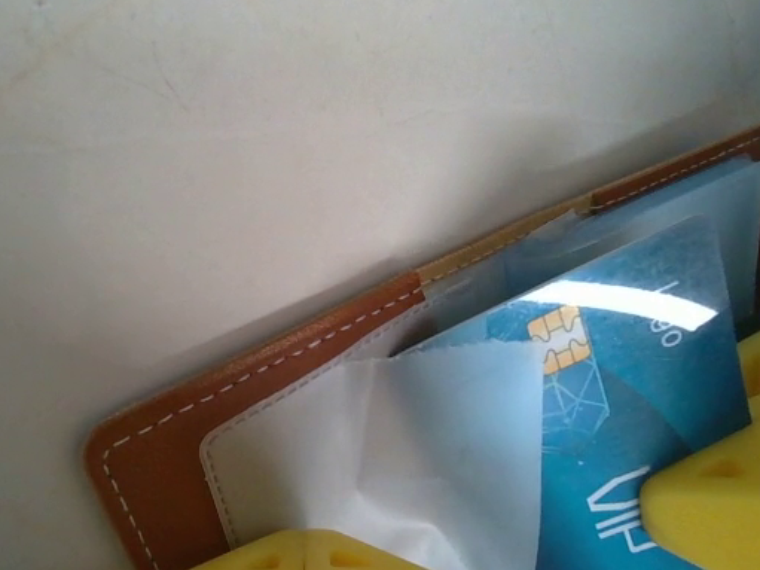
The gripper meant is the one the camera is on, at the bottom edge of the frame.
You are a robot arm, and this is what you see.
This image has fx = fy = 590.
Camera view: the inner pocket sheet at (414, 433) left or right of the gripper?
right
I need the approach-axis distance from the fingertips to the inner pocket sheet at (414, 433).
approx. 1.2 centimeters
